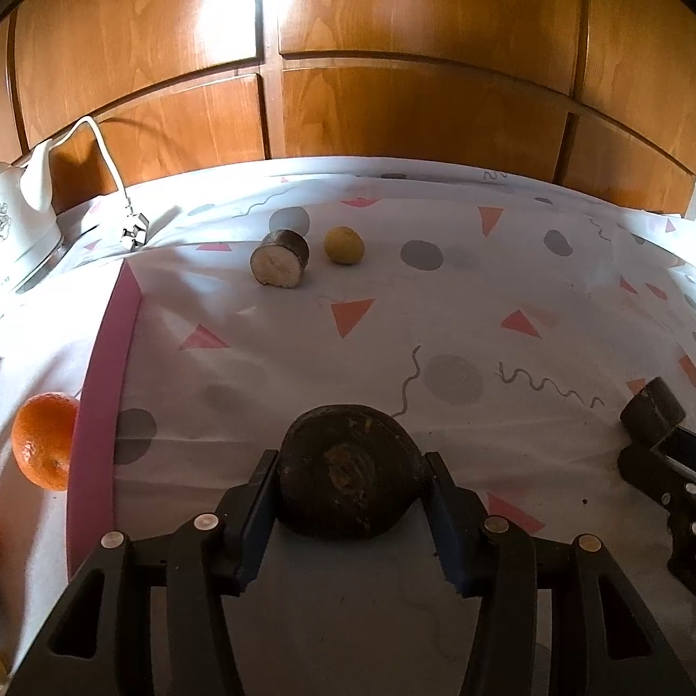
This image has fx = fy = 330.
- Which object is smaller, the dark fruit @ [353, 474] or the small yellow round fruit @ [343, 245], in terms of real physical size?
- the small yellow round fruit
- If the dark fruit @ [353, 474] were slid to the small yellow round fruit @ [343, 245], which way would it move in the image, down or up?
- up
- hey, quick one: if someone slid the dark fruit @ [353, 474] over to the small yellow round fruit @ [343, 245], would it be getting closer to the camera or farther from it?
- farther
